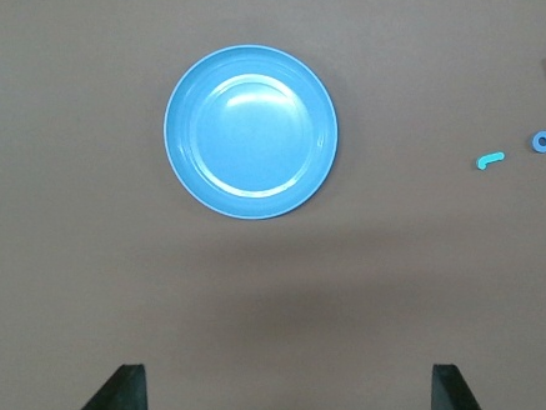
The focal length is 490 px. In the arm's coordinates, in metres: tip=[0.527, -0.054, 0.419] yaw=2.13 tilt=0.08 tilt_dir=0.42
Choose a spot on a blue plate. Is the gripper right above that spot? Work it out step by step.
Blue plate: pixel (249, 118)
Where the gripper would land: (316, 187)
Offset right in the picture ≈ -0.077 m
Offset up in the picture ≈ 0.080 m
Picture right, in the arm's axes = (cos(yaw), sin(yaw)) = (cos(2.13), sin(2.13)) = (-0.531, 0.848)
Picture up, in the arm's axes = (-sin(yaw), cos(yaw)) = (-0.848, -0.531)
Move = offset right × picture right + offset up × picture up = -0.077 × (-0.531, 0.848) + 0.080 × (-0.848, -0.531) = (-0.027, -0.108) m
New position = tip + move = (0.527, -0.054) + (-0.027, -0.108) = (0.500, -0.162) m
Length of the move = √((-0.027)² + (-0.108)²) = 0.111 m
Lined up (within 0.02 m)? 0.111 ≥ 0.02, so no
